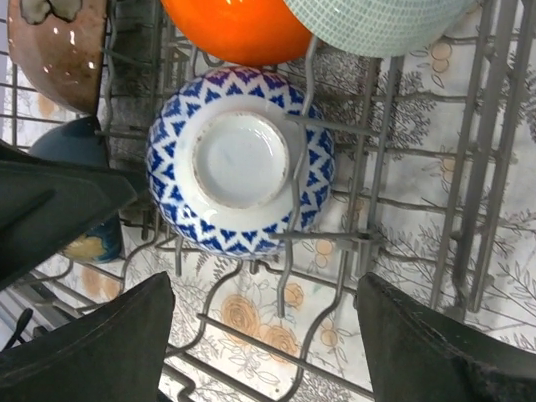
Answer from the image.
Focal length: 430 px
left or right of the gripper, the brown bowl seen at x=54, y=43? Left
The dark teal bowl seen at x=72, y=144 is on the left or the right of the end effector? Left
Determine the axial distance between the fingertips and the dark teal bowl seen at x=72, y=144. Approx. 16.7 cm
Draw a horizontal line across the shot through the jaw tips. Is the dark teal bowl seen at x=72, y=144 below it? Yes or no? No
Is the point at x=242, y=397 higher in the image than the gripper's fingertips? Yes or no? No
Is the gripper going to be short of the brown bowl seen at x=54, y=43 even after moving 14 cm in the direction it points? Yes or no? Yes
